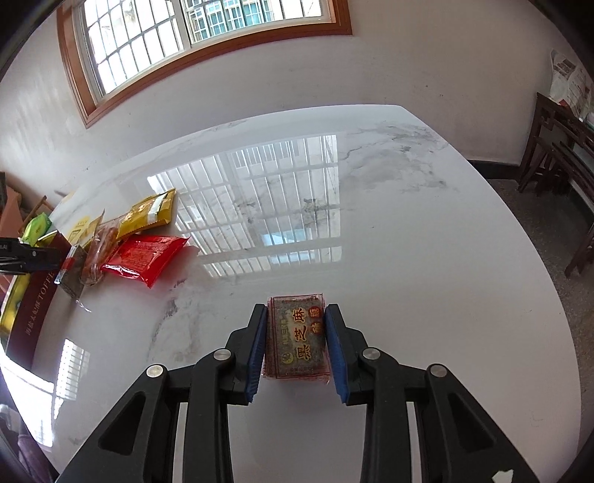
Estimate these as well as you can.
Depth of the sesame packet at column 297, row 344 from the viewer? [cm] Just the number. 10.0
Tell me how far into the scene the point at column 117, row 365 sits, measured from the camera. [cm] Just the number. 12.6
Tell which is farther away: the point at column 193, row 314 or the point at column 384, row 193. point at column 384, row 193
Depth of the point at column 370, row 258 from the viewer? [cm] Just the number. 16.1
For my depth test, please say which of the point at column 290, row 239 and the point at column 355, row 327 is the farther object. point at column 290, row 239
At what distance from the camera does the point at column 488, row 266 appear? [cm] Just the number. 13.5
